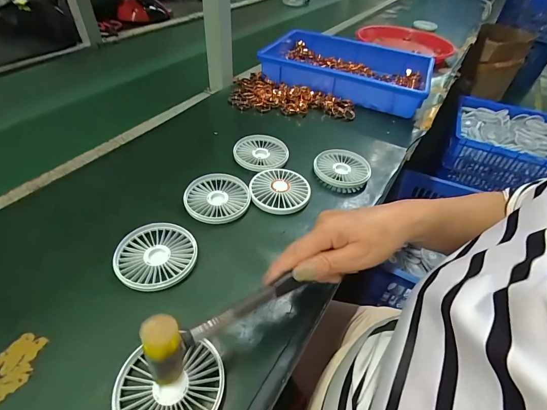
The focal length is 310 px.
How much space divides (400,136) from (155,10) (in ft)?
2.667

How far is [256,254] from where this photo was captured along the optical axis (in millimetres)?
372

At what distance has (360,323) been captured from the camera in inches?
19.12

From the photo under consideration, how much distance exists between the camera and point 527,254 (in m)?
0.214

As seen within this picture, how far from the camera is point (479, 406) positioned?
0.544 feet

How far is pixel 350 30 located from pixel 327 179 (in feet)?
3.168

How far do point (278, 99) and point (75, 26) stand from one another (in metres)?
0.537

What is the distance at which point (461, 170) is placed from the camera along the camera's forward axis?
4.421ft

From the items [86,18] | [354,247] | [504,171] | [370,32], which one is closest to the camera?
[354,247]

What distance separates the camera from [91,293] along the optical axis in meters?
0.326

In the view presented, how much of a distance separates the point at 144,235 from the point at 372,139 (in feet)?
1.407

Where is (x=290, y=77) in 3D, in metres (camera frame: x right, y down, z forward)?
(0.037, -0.273, 0.665)

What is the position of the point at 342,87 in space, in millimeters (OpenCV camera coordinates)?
(141, -240, 634)

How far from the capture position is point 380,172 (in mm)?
499

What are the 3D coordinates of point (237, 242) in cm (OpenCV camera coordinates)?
(-4.4, 4.6, 37.9)

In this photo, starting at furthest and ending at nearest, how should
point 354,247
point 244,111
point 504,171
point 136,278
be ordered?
point 504,171 → point 244,111 → point 136,278 → point 354,247

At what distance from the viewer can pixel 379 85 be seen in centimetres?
60.9

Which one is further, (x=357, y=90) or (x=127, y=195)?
(x=357, y=90)

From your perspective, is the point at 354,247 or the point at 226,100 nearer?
the point at 354,247

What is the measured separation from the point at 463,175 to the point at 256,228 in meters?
1.294

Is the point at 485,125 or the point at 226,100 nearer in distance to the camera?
the point at 226,100

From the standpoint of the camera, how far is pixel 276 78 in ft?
2.213

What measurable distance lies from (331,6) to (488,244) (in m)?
1.578
